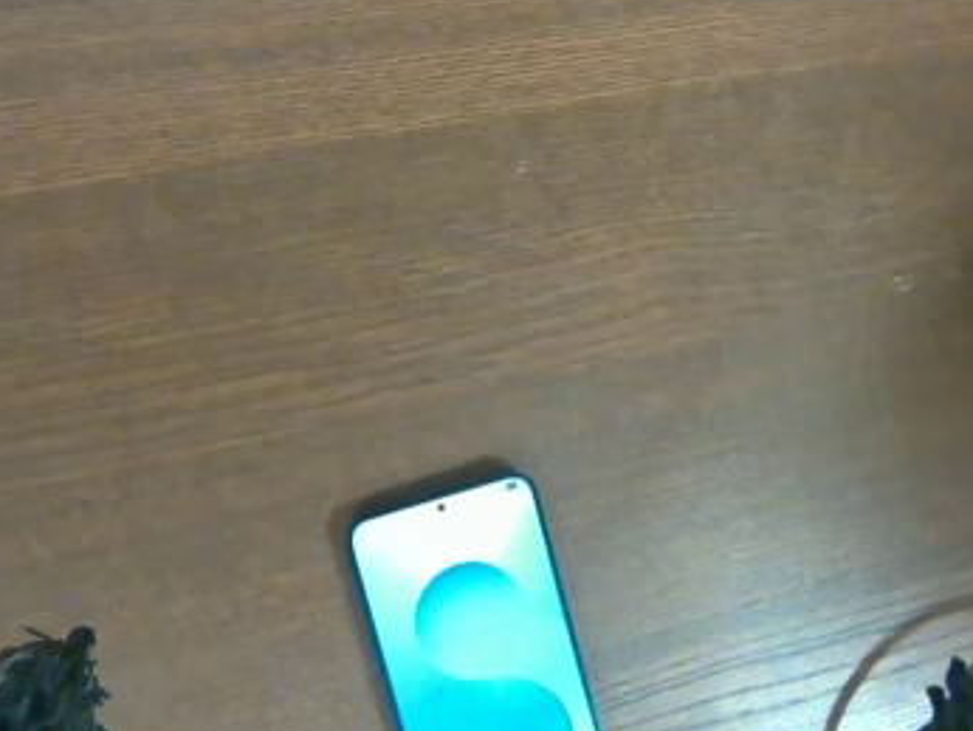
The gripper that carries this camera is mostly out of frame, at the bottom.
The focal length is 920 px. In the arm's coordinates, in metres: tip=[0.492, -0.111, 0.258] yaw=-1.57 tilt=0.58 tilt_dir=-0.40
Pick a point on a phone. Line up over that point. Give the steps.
Phone: pixel (461, 588)
Going straight down, the gripper lands at: (358, 509)
Error right in the image ~ 0.039 m
Error up in the image ~ -0.029 m
Image right, in the arm's axes = (cos(yaw), sin(yaw)) = (cos(-1.57), sin(-1.57)) = (0.001, -1.000)
Image up, in the arm's axes = (-sin(yaw), cos(yaw)) = (1.000, 0.001)
Move = error right * image right + error up * image up = 0.039 * (0.001, -1.000) + (-0.029) * (1.000, 0.001) = (-0.029, -0.039) m
New position = tip + move = (0.492, -0.111) + (-0.029, -0.039) = (0.463, -0.150) m
Distance to move = sqrt((-0.029)**2 + (-0.039)**2) = 0.049 m
Lined up before the move (within 0.02 m)? 0.049 >= 0.02, so no
